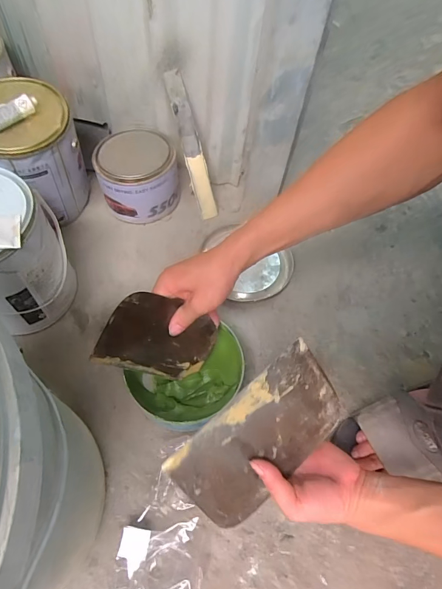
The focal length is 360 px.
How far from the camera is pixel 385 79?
92.8cm

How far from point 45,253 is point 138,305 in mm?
159

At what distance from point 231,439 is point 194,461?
0.138 feet

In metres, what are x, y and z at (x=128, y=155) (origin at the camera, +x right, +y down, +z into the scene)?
(-0.149, -0.214, 0.594)

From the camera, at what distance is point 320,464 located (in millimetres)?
372

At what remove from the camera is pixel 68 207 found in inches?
24.18

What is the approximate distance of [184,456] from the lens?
12.74 inches

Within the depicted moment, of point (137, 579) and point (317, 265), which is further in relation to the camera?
point (317, 265)

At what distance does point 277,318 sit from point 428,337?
9.13 inches

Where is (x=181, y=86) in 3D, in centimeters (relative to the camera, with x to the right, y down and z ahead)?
(-6.4, -31.1, 59.1)

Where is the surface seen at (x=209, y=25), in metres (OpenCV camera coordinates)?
(-0.018, -0.348, 0.521)

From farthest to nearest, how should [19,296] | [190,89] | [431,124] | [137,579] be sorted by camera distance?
[190,89], [19,296], [137,579], [431,124]

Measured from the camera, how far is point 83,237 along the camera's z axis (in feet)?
2.09

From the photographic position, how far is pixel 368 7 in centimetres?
107.5

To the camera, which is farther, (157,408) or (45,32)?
(45,32)

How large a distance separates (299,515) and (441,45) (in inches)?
44.78

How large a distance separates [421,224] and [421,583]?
0.55m

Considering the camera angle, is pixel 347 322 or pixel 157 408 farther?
pixel 347 322

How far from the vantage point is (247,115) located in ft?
1.98

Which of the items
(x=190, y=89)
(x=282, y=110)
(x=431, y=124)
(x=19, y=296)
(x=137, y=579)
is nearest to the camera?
(x=431, y=124)

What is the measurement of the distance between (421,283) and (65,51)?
70.7cm

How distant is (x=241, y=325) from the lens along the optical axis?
22.04 inches

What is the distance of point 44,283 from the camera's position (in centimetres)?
48.1
